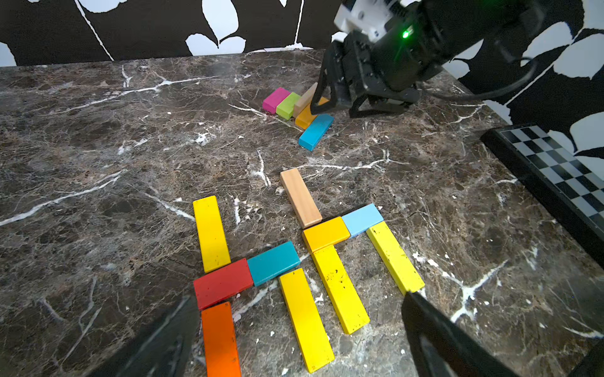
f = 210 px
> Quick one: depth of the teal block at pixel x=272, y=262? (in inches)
10.0 inches
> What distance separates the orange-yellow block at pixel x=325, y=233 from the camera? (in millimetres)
286 millimetres
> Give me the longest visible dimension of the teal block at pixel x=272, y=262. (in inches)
2.3 inches
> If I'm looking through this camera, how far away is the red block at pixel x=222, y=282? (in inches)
9.3 inches
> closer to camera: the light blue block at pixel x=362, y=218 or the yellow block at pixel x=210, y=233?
the yellow block
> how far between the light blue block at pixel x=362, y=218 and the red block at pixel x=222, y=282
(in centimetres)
19.9 centimetres
